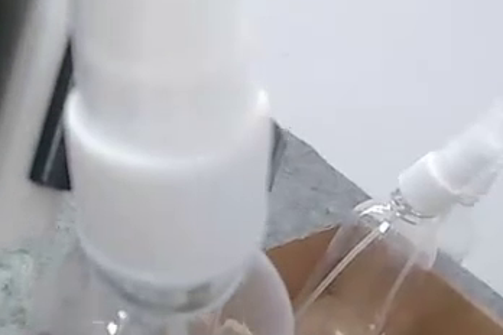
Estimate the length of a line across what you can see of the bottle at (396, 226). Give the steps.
Real size ≈ 3.7 cm
Opposite edges: (361, 205), (437, 251)
Size in pixels = sqrt((437 - 361)^2 + (251 - 205)^2) = 89 px
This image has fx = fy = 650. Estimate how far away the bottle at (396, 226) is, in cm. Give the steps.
Distance = focal length * real size / size in pixels = 650 * 3.7 / 89 = 27.0 cm
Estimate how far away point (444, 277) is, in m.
0.342
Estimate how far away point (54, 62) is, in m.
0.077
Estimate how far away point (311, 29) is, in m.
0.546
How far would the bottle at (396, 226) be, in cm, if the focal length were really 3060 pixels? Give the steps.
Distance = focal length * real size / size in pixels = 3060 * 3.7 / 89 = 127.2 cm
